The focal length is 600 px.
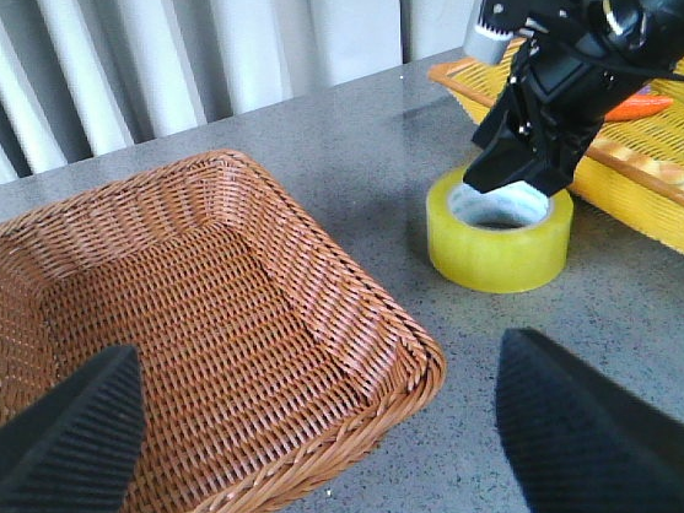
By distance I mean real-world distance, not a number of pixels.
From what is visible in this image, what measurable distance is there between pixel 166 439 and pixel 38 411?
30.7cm

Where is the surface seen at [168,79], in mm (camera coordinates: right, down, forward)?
(-199, -204, 686)

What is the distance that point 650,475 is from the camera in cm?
6.9

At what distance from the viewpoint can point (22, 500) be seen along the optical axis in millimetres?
70

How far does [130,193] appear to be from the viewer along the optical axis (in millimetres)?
511

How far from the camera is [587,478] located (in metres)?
0.085

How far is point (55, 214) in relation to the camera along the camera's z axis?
491 mm

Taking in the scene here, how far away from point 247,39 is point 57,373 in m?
0.434

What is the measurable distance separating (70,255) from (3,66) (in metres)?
0.254

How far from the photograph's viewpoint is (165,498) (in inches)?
13.51

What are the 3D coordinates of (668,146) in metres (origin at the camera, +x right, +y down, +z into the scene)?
(0.309, -0.104, 0.578)

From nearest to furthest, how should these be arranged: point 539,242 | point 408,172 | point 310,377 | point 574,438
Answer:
1. point 574,438
2. point 310,377
3. point 539,242
4. point 408,172

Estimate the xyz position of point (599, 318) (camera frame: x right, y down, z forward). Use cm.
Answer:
(18.0, 4.3, 43.2)

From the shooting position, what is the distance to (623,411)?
83mm

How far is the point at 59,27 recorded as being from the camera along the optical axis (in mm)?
617

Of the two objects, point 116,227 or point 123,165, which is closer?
point 116,227

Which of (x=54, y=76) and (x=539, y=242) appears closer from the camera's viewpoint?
(x=539, y=242)

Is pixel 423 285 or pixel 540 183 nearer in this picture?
pixel 540 183

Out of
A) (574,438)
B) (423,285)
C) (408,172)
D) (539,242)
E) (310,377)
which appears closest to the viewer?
(574,438)

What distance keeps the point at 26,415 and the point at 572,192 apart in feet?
1.690

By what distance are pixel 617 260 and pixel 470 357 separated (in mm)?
153

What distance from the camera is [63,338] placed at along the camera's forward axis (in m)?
0.450
